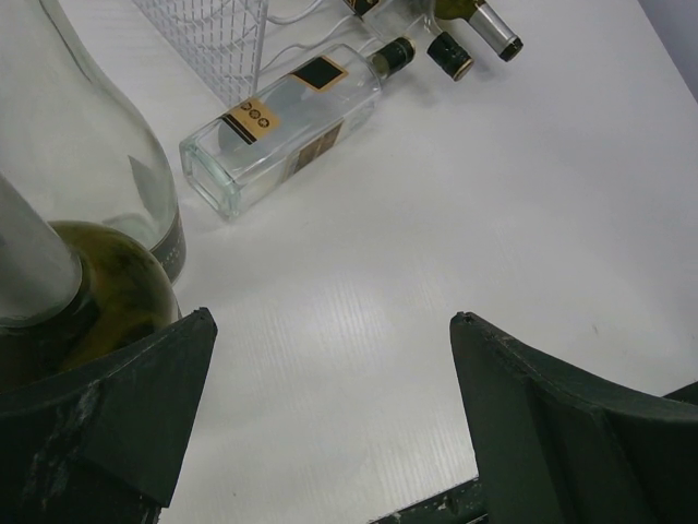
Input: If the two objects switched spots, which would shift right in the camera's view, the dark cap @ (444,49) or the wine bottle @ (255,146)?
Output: the wine bottle
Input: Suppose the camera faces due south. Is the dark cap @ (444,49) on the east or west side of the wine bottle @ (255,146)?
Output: west
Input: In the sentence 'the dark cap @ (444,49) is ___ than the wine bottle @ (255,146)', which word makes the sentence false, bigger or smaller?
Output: bigger
